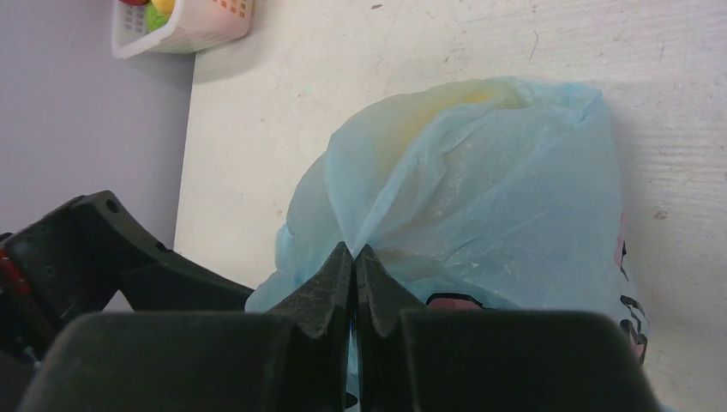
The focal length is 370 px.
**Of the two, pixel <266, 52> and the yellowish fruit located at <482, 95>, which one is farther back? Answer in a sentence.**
Of pixel <266, 52> and the yellowish fruit located at <482, 95>, the one with the larger depth is pixel <266, 52>.

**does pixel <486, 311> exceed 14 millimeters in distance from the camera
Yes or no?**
Yes

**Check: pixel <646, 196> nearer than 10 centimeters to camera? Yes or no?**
No

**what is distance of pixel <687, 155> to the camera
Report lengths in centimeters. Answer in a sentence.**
Pixel <687, 155> is at a depth of 18.5 centimeters.

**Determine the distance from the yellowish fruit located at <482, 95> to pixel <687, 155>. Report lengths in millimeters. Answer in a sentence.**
Between the yellowish fruit located at <482, 95> and pixel <687, 155>, the distance is 106 millimeters.

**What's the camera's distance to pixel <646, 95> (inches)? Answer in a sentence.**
Relative to the camera, pixel <646, 95> sits at a depth of 7.8 inches.

